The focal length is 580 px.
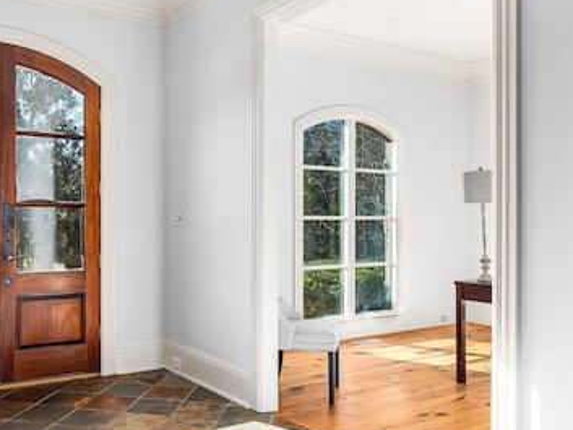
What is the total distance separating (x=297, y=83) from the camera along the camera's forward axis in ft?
19.8

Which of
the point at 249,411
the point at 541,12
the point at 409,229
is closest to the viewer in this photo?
the point at 541,12

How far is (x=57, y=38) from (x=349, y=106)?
3.22 meters

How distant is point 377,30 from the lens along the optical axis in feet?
19.5

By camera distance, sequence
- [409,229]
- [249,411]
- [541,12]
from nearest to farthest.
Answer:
1. [541,12]
2. [249,411]
3. [409,229]

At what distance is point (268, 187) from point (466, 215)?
4.31 meters

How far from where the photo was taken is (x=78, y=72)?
4495mm

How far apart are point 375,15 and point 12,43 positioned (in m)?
3.20

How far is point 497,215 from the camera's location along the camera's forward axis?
2.53m

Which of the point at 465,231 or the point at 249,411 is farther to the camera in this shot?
the point at 465,231

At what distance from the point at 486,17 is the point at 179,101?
2949 mm

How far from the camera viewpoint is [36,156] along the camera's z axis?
14.1 ft

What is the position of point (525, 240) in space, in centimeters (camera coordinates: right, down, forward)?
(94, 11, 246)

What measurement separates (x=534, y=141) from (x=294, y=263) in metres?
3.78

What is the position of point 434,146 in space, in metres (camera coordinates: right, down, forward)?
(1.72, -0.81, 7.22)

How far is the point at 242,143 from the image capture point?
404 centimetres

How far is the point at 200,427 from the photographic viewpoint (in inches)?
137

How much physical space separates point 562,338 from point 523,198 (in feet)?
1.81

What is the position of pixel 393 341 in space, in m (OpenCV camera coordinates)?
(1.11, 1.35, 6.34)

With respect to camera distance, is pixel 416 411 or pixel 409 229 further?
pixel 409 229

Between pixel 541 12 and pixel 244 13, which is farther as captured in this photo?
pixel 244 13

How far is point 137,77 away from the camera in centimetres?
481

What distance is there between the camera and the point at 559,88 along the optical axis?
2360mm
